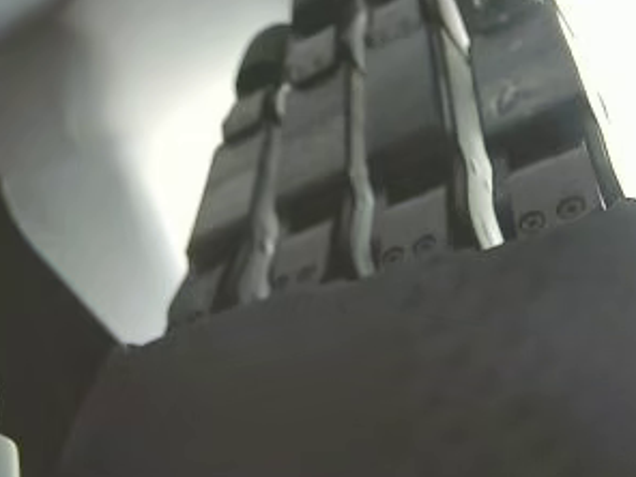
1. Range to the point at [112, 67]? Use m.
I'd say 0.460 metres.
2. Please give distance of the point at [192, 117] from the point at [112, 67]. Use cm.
roughly 6.5 centimetres
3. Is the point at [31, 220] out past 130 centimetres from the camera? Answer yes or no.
no
